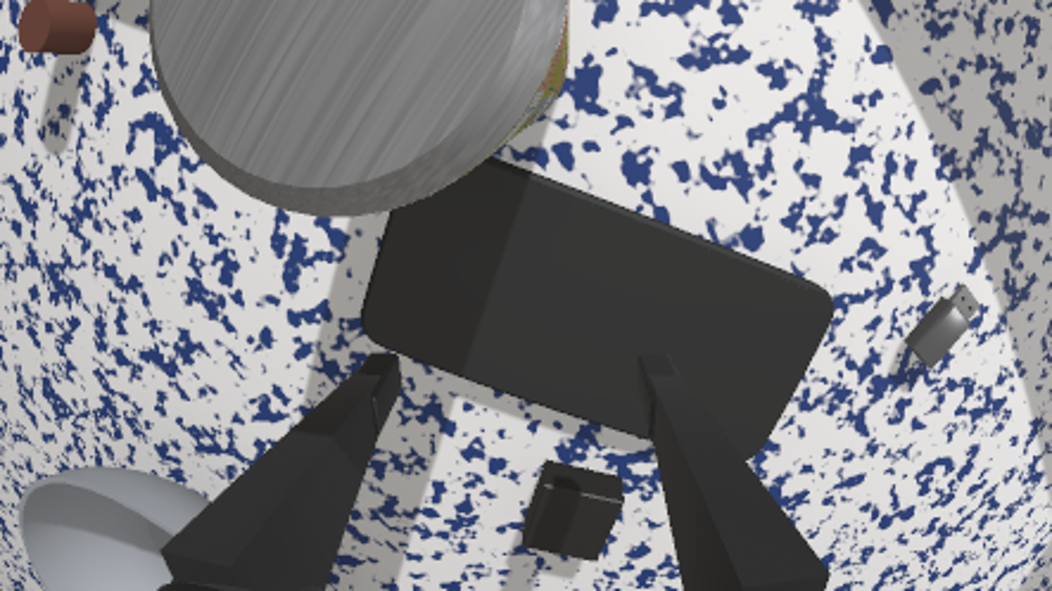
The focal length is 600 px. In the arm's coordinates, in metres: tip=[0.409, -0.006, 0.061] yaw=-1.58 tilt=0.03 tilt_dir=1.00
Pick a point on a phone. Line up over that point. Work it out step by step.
Phone: pixel (587, 304)
Where the gripper would land: (528, 310)
Error right in the picture ≈ 0.020 m
Error up in the picture ≈ 0.001 m
Picture right, in the arm's axes = (cos(yaw), sin(yaw)) = (cos(-1.58), sin(-1.58)) = (-0.009, -1.000)
Picture up, in the arm's axes = (-sin(yaw), cos(yaw)) = (1.000, -0.009)
Move = error right × picture right + error up × picture up = 0.020 × (-0.009, -1.000) + 0.001 × (1.000, -0.009) = (0.001, -0.020) m
Goal = tip + move = (0.409, -0.006) + (0.001, -0.020) = (0.410, -0.026) m
Length of the move = √(0.001² + (-0.020)²) = 0.02002 m
Lined up already (within 0.02 m)? 0.02002 ≥ 0.02, so no
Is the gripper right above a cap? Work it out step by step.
Cap: pixel (55, 27)
Where the gripper would land: (528, 310)
Error right in the picture ≈ -0.179 m
Error up in the picture ≈ 0.107 m
Picture right, in the arm's axes = (cos(yaw), sin(yaw)) = (cos(-1.58), sin(-1.58)) = (-0.009, -1.000)
Picture up, in the arm's axes = (-sin(yaw), cos(yaw)) = (1.000, -0.009)
Move = error right × picture right + error up × picture up = -0.179 × (-0.009, -1.000) + 0.107 × (1.000, -0.009) = (0.109, 0.178) m
Goal = tip + move = (0.409, -0.006) + (0.109, 0.178) = (0.518, 0.172) m
Length of the move = √(0.109² + 0.178²) = 0.209 m
Lined up (within 0.02 m)? 0.209 ≥ 0.02, so no
